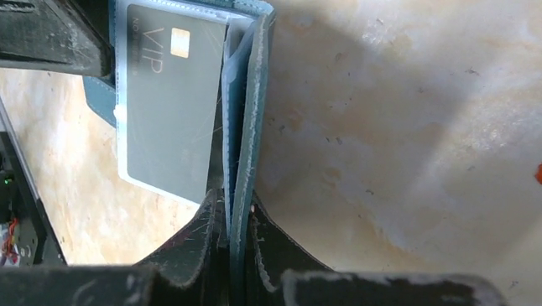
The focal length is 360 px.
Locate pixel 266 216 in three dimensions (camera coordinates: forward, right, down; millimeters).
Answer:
(110, -2, 19)

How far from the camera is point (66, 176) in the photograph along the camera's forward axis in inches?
13.05

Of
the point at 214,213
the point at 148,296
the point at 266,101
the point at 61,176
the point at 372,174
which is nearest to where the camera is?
the point at 148,296

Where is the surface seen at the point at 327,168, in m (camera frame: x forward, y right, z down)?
(0.146, 0.022, 0.006)

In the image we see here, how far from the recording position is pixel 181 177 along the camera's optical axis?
167 mm

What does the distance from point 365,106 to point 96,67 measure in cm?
10.6

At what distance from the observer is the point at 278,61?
159 millimetres

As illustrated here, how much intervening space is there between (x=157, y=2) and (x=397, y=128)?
10.0 centimetres

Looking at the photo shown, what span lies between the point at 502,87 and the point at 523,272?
52mm

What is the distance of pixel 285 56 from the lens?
15.6 centimetres

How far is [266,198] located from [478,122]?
0.090 metres

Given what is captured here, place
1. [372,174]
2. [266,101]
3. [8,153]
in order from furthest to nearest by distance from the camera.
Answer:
1. [8,153]
2. [266,101]
3. [372,174]

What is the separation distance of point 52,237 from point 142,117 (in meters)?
0.285

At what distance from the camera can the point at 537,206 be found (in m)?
0.104

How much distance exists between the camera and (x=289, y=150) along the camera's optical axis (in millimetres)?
158

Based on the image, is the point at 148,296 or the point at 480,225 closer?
the point at 148,296

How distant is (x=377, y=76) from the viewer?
0.429ft

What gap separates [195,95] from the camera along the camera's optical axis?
14.6cm

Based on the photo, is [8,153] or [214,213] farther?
[8,153]

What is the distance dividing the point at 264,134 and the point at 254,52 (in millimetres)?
62

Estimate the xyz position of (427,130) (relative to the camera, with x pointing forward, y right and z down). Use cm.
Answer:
(12.1, 5.0, -0.7)

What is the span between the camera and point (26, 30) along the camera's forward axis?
0.461 ft

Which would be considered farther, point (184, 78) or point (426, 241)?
point (184, 78)
